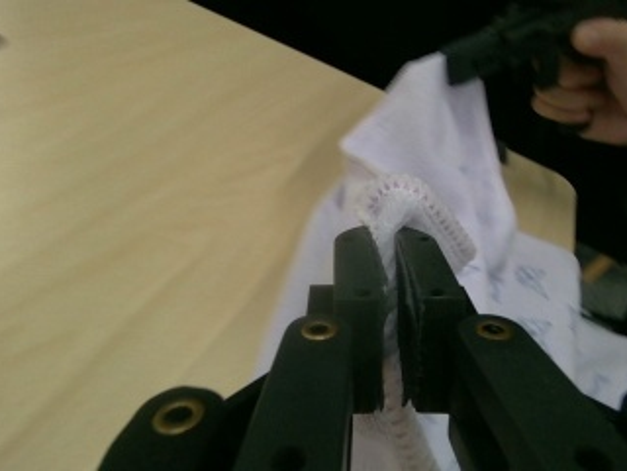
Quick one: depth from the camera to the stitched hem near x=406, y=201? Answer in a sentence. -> By my estimate, the stitched hem near x=406, y=201 is 5.2 inches from the camera.
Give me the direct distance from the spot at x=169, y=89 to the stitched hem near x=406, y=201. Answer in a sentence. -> In the real scene, the spot at x=169, y=89 and the stitched hem near x=406, y=201 are separated by 12.4 inches, point to point.
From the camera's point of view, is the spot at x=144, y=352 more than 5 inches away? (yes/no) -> Yes.
